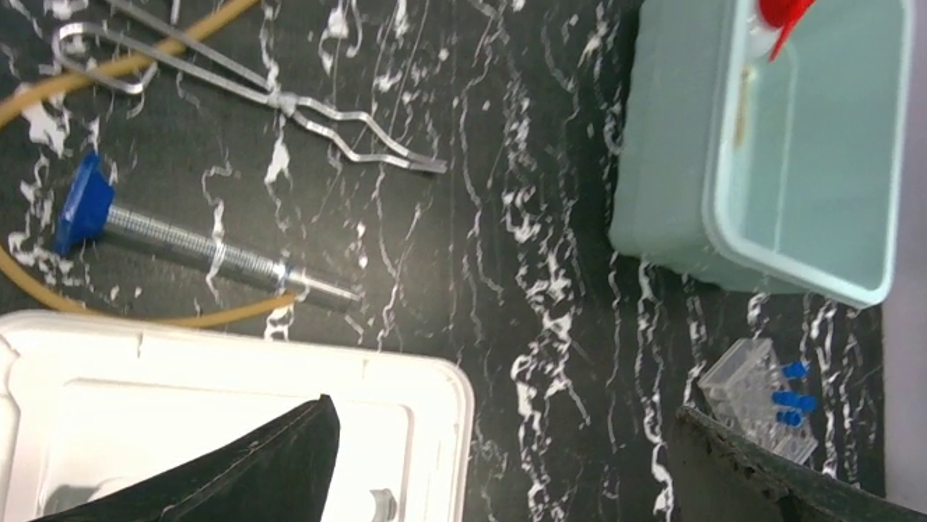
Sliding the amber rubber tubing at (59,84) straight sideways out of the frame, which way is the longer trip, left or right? right
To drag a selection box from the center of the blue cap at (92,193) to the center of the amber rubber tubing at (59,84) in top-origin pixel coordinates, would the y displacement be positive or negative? negative
